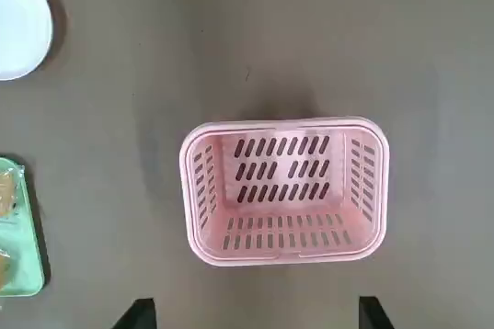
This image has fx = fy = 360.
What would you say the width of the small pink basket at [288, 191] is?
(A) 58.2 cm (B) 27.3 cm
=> B
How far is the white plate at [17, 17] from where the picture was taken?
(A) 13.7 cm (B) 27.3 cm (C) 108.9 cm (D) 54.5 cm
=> D
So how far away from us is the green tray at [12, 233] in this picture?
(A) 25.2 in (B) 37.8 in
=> A
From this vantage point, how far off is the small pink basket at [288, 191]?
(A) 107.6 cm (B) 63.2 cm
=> B
